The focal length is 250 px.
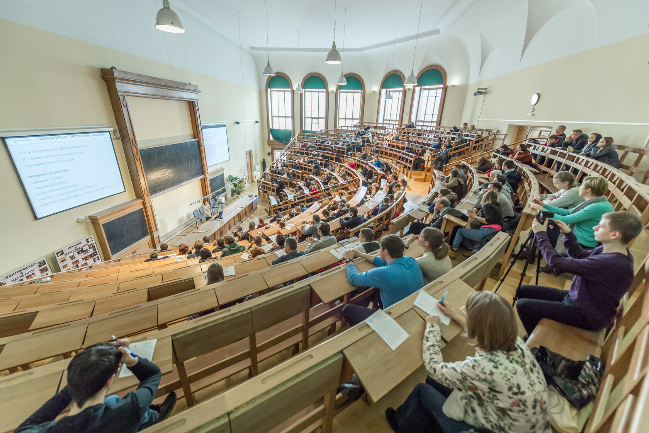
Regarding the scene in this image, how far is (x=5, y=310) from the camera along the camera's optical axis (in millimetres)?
2672

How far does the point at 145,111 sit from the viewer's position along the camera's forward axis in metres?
7.84

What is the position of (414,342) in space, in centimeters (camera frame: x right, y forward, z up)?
(52, 144, -73)

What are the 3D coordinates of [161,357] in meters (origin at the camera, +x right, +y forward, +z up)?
(-0.93, 1.42, -0.80)

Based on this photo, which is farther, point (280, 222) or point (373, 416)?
point (280, 222)

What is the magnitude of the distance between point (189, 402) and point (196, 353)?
50 cm

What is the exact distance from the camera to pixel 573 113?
20.9 feet

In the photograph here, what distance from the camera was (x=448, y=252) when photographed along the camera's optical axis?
2172 mm

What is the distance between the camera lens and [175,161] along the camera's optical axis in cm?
930

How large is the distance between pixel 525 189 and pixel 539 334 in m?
3.84

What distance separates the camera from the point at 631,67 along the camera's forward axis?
493 centimetres

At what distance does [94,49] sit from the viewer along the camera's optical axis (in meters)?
6.19

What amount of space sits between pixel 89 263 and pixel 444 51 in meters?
17.2

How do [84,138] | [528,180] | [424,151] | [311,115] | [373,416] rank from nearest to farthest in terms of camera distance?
[373,416]
[528,180]
[84,138]
[424,151]
[311,115]

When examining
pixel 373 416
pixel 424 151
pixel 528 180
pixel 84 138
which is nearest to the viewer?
pixel 373 416

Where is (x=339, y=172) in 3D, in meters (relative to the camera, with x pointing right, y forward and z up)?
(0.70, 11.40, 2.00)

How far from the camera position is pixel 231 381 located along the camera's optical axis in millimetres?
2150

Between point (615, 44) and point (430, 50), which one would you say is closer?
point (615, 44)

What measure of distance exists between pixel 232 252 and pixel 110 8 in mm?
7429

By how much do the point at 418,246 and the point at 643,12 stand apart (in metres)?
6.79

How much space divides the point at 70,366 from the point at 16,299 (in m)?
3.13

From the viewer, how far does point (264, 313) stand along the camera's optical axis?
184cm

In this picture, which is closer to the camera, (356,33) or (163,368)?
(163,368)
